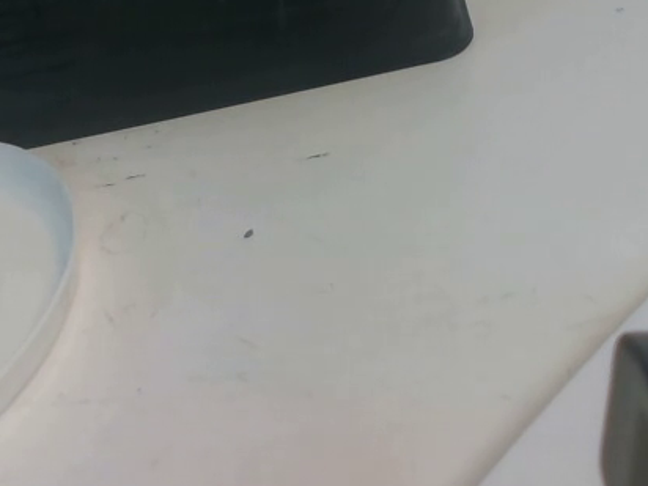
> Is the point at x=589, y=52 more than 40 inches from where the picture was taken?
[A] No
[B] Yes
[A] No
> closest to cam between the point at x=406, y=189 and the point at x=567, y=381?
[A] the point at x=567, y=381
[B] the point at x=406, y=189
[A] the point at x=567, y=381
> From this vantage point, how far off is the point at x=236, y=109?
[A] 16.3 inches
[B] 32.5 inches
[A] 16.3 inches
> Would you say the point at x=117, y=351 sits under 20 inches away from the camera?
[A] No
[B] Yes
[B] Yes
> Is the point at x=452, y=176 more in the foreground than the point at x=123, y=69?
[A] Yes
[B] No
[A] Yes
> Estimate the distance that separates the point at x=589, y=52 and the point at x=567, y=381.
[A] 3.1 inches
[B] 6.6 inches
[B] 6.6 inches
